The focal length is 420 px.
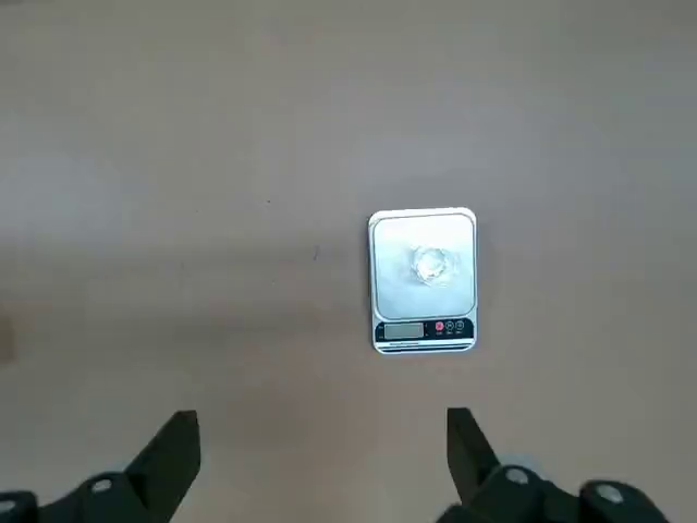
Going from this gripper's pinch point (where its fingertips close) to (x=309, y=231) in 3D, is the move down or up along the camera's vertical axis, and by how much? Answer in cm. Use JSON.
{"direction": "up", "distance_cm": 10.0}

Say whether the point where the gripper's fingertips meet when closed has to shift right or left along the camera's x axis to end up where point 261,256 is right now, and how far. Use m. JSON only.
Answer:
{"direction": "left", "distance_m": 0.117}

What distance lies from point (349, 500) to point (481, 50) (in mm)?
681

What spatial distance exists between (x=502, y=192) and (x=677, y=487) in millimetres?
524

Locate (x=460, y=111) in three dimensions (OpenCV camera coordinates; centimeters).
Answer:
(15.0, -20.6, 57.1)

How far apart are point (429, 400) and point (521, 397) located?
0.136m

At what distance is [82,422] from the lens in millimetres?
638

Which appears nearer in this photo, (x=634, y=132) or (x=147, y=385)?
(x=634, y=132)

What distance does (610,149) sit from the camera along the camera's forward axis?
575 millimetres

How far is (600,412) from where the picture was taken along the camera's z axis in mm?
623

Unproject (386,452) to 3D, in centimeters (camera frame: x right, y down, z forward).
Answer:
(5.5, 28.7, 63.7)

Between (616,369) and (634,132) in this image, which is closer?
(634,132)

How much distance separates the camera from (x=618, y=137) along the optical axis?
0.573m

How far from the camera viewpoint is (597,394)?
62.0 cm

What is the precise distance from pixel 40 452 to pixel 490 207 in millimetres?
769

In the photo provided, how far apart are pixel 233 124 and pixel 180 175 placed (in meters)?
0.104

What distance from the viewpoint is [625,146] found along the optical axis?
574mm

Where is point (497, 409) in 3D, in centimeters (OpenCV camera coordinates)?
(21.9, 21.7, 62.5)

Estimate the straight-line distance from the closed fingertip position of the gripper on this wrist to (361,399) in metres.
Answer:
0.495

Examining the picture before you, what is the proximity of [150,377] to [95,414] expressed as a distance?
108 mm

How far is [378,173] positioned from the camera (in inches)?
22.98

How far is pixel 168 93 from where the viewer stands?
0.573 metres

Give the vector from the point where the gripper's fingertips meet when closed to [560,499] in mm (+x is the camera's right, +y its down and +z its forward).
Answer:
(60, 3, -54)

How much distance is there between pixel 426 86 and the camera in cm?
56.8
